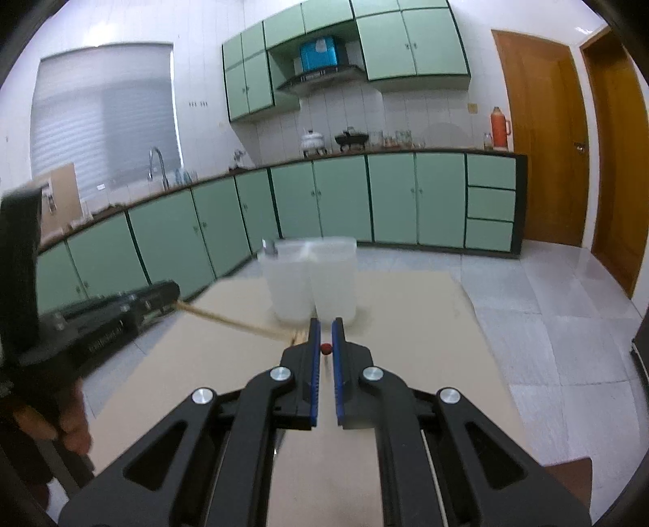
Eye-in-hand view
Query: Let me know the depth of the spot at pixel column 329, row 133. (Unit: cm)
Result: 225 centimeters
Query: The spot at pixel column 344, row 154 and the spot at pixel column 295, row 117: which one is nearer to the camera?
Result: the spot at pixel column 344, row 154
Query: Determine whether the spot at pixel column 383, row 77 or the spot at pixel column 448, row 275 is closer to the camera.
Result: the spot at pixel column 448, row 275
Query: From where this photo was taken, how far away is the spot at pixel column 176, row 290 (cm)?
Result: 18 centimeters
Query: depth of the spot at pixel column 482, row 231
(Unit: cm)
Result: 152 centimeters
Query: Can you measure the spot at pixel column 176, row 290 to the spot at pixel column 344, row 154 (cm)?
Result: 183 centimeters
